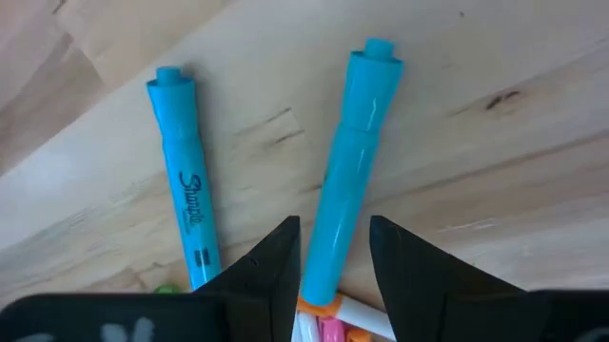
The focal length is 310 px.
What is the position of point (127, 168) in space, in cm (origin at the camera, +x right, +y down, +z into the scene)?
(-9.8, -0.2, 16.9)

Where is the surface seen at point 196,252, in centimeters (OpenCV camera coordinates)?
(-5.6, 4.1, 15.8)

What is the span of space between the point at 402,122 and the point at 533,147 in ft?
0.151

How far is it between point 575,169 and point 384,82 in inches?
2.98

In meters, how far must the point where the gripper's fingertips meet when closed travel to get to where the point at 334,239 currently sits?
0.026

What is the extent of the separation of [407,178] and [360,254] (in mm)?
48

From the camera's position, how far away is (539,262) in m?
0.128

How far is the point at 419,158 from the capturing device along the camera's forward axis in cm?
12.2

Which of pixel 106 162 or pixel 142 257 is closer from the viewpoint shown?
pixel 106 162

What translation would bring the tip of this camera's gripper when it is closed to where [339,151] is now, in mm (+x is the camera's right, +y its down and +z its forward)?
(2, -26, 5)

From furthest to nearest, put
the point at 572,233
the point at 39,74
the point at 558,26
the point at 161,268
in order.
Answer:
1. the point at 161,268
2. the point at 39,74
3. the point at 572,233
4. the point at 558,26

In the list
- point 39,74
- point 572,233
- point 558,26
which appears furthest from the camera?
point 39,74

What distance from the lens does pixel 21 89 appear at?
164 mm

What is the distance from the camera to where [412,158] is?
0.122 m

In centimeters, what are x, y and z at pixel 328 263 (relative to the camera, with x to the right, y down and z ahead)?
(1.1, 4.1, 14.0)

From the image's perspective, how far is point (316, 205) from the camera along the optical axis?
0.146m

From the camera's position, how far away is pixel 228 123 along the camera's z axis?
13.8 cm

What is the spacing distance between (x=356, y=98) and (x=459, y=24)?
0.040 m

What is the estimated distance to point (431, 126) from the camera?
0.115 meters

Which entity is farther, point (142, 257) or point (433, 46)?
point (142, 257)

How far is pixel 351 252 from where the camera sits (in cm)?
15.3

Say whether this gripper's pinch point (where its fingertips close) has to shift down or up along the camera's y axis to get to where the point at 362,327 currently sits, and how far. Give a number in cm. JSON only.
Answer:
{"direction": "down", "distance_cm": 6.3}

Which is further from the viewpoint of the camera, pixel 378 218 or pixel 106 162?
pixel 106 162

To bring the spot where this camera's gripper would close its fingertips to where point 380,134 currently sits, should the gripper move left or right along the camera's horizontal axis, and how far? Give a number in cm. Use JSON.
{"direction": "right", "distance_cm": 1.9}

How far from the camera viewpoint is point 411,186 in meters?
0.128

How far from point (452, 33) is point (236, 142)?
3.74 inches

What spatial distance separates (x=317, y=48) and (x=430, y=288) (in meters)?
0.088
